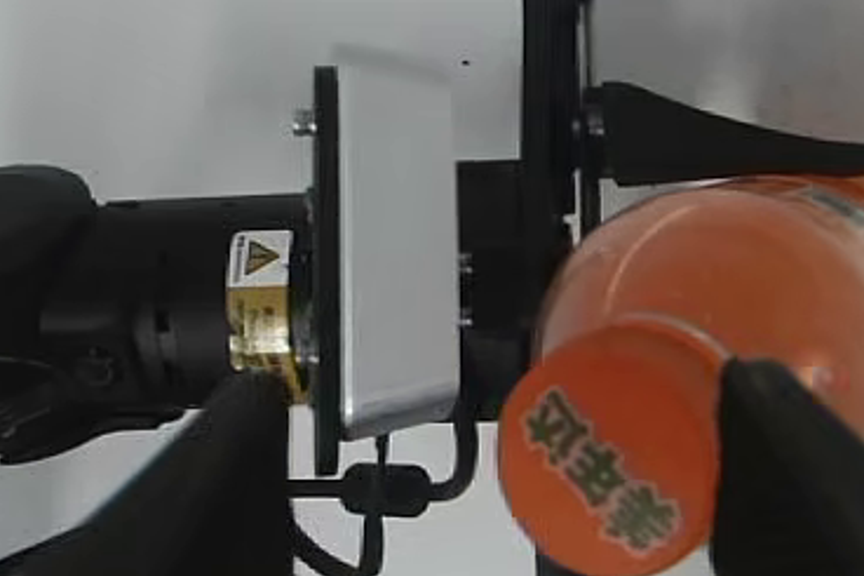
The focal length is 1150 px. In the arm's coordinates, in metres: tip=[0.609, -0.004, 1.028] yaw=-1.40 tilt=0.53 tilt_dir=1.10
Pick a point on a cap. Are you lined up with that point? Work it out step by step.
Cap: at (613, 443)
Where the gripper would land: (583, 398)
Gap right in the picture: about 0.005 m
Gap up in the picture: about -0.005 m
Picture right, in the arm's axes = (cos(yaw), sin(yaw)) = (cos(-1.40), sin(-1.40)) = (0.170, -0.985)
Picture up, in the arm's axes = (-sin(yaw), cos(yaw)) = (0.985, 0.170)
Move = gap right * picture right + gap up * picture up = 0.005 * (0.170, -0.985) + (-0.005) * (0.985, 0.170) = (-0.004, -0.006) m
Goal = tip + move = (0.609, -0.004) + (-0.004, -0.006) = (0.605, -0.010) m
Length of the move = sqrt((-0.004)^2 + (-0.006)^2) = 0.007 m
Lined up (within 0.02 m)? 0.007 < 0.02, so yes
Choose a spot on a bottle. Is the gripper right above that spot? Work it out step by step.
Bottle: at (797, 278)
Where the gripper would land: (583, 398)
Gap right in the picture: about 0.019 m
Gap up in the picture: about 0.009 m
Picture right, in the arm's axes = (cos(yaw), sin(yaw)) = (cos(-1.40), sin(-1.40)) = (0.170, -0.985)
Picture up, in the arm's axes = (-sin(yaw), cos(yaw)) = (0.985, 0.170)
Move = gap right * picture right + gap up * picture up = 0.019 * (0.170, -0.985) + 0.009 * (0.985, 0.170) = (0.012, -0.017) m
Goal = tip + move = (0.609, -0.004) + (0.012, -0.017) = (0.621, -0.021) m
Length of the move = sqrt(0.012^2 + (-0.017)^2) = 0.021 m
Lined up (within 0.02 m)? 0.021 >= 0.02, so no
